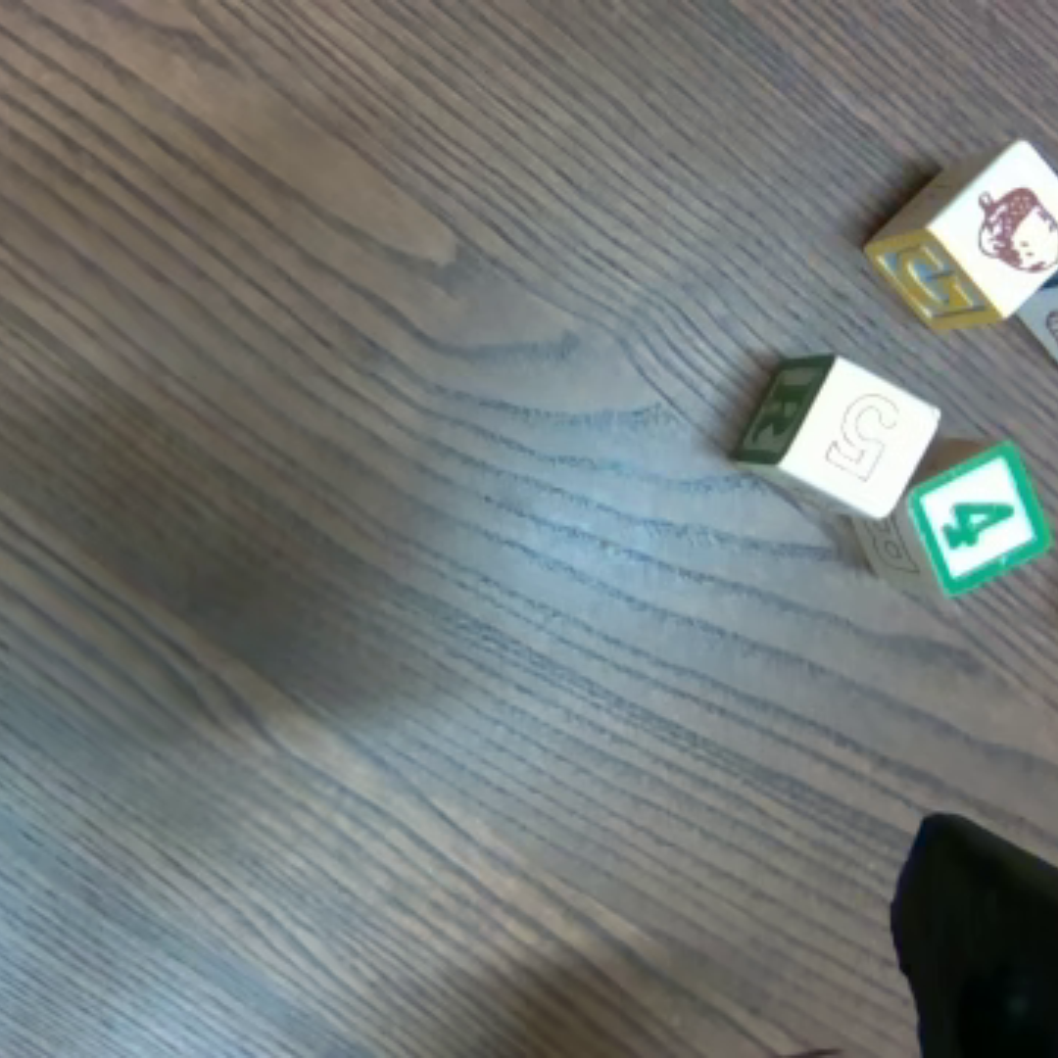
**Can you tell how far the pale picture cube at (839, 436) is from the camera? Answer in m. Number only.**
0.225

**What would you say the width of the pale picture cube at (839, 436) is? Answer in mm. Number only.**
39

